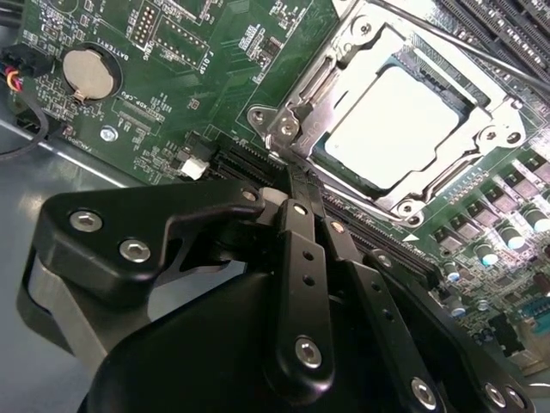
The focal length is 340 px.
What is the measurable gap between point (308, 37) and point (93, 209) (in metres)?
0.098

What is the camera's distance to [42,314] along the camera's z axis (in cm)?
7.5

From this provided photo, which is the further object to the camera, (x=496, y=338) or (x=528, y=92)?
(x=496, y=338)

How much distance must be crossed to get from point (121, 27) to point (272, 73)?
0.060 m

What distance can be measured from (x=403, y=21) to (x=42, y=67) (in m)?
0.138

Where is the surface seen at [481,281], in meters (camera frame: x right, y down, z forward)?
(0.120, 0.044, 0.195)

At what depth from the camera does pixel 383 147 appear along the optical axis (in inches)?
5.61

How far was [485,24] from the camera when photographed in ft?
0.388

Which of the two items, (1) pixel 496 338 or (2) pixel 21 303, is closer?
(2) pixel 21 303

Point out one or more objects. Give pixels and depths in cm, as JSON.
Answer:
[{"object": "cpu cover", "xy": [360, 52], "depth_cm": 12.3}]

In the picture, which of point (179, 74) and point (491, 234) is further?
point (491, 234)

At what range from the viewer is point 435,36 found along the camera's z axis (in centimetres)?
12.2

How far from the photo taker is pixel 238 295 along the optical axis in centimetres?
7.8

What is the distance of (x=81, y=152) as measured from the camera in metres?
0.161

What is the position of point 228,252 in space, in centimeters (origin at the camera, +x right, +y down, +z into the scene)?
(-1.4, 1.5, 10.8)

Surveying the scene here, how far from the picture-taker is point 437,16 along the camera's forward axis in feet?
0.391

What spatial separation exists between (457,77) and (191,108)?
10.8 centimetres

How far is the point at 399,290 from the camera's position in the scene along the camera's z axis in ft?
0.346
